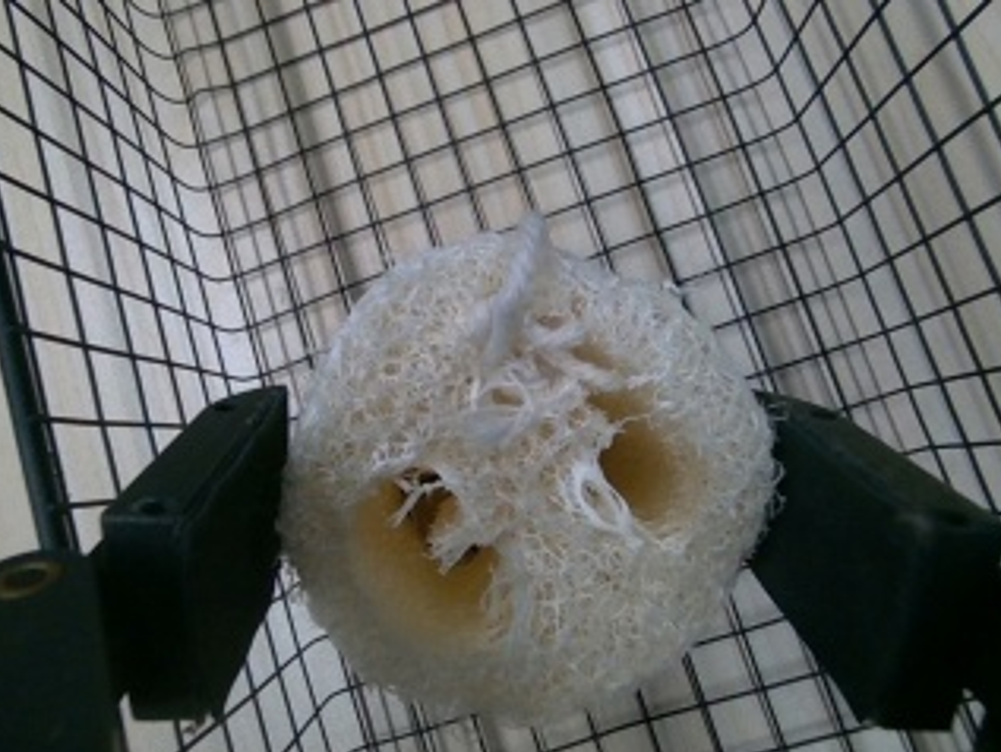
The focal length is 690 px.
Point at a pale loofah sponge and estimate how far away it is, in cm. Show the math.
Location: (525, 497)
Edge pixels: (405, 693), (633, 284)
Apparent size = sqrt((633 - 405)^2 + (693 - 284)^2) = 468 px
Actual size: about 5.0 cm
Depth = focal length * actual size / apparent size = 690 * 5.0 / 468 = 7.4 cm
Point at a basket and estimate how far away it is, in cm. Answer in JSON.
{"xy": [828, 162], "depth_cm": 15.9}
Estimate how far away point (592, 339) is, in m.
0.07
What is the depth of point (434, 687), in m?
0.07
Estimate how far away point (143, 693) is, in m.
0.07
